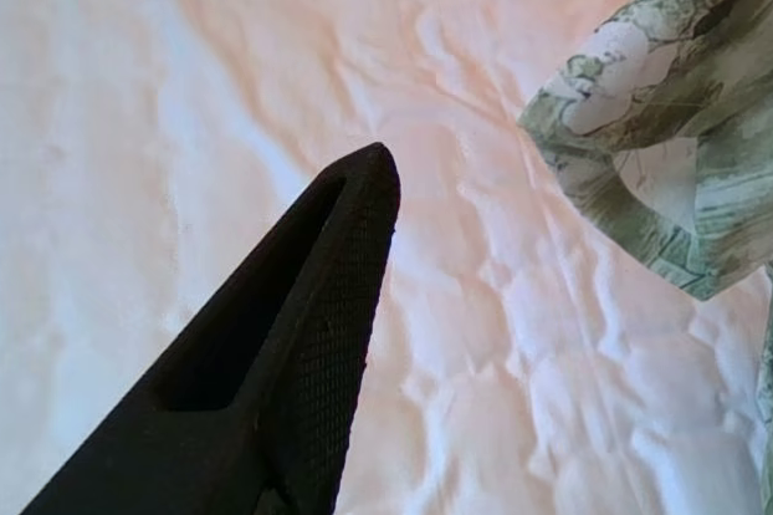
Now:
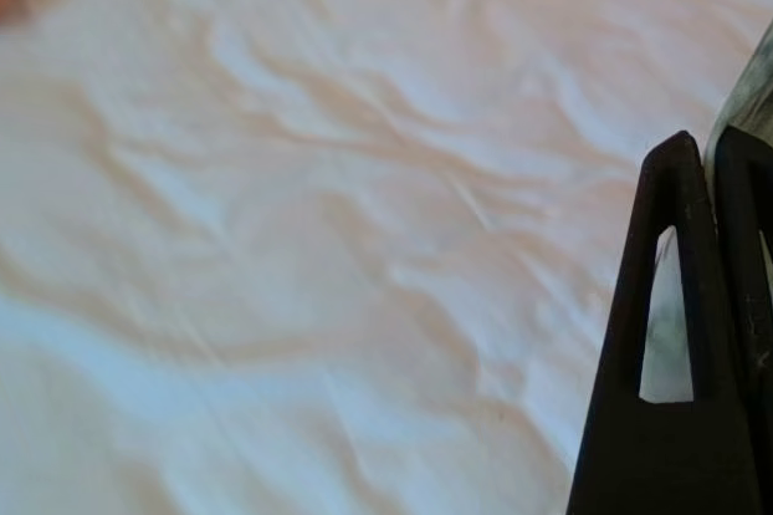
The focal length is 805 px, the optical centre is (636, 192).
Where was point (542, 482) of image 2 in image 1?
[490, 340]
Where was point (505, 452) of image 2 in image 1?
[476, 314]
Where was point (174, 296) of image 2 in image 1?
[332, 152]
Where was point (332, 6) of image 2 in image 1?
[499, 21]
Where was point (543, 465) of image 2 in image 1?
[496, 331]
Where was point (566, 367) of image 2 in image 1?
[539, 283]
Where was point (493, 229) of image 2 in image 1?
[535, 186]
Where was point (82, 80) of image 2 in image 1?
[336, 18]
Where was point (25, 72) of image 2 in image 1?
[309, 5]
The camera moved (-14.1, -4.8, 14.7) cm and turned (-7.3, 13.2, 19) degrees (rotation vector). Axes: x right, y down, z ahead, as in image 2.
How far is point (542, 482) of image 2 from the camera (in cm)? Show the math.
In image 1: (490, 340)
Lens distortion: small
Without the rotation = (490, 340) rotated by (7.3, -13.2, -19) degrees = (338, 316)
Disparity in x = 338 - 542 = -204 px
Pixels from centre = 338 - 636 = -298 px
Depth = (focal length * move right - pixels from centre * move ahead) / disparity = (805 * (-14.1) - (-298) * 14.7) / (-204) = (-11350.5 - (-4380.6)) / (-204) = -6969.9 / (-204) = 34.2 cm
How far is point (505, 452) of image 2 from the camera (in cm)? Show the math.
In image 1: (476, 314)
Lens distortion: small
Without the rotation = (476, 314) rotated by (7.3, -13.2, -19) degrees = (314, 296)
Disparity in x = 314 - 505 = -191 px
Pixels from centre = 314 - 636 = -322 px
Depth = (focal length * move right - pixels from centre * move ahead) / disparity = (805 * (-14.1) - (-322) * 14.7) / (-191) = (-11350.5 - (-4733.4)) / (-191) = -6617.1 / (-191) = 34.6 cm
